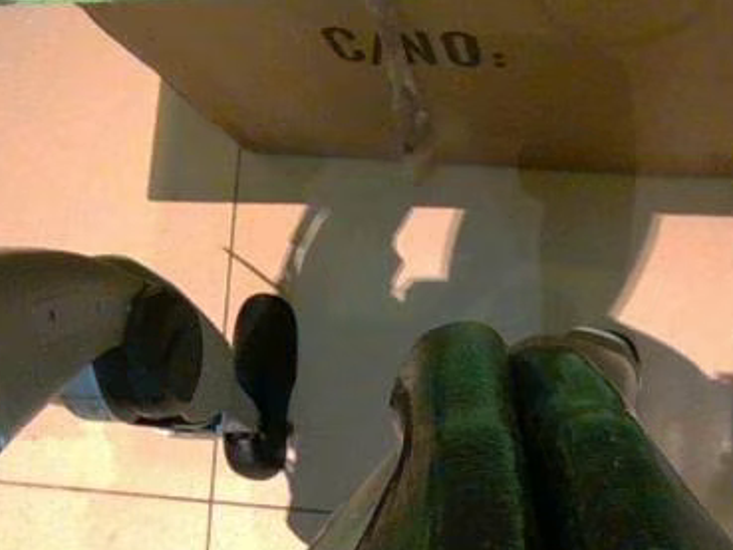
> Let me check the distance from the point at (312, 344) to the cardboard box at (485, 80). Roughly is fine. Write numbers in words.
thirty-one centimetres
> Let me check the distance from the point at (88, 501) to the point at (565, 515). Roughly is fine. Write numbers in words.
seventy-eight centimetres
> Let me check the distance from the point at (187, 157) to the point at (432, 203). Roughly is fine. Write numbers in words.
twenty-four centimetres
> Let me check the distance from the point at (277, 312) to the point at (185, 106). Roughly is fine. Write numbers in words.
twenty-two centimetres
> does the camera sit more than 110 centimetres from the point at (432, 203)
Yes or no?
no
> The cardboard box at (485, 80) or the point at (88, 501), farther from camera?
the point at (88, 501)
> Who is nearer to the camera, the point at (565, 515) or the point at (277, 312)?
the point at (565, 515)
> Does the point at (312, 344) lie beyond 100 centimetres of the camera? Yes or no?
no
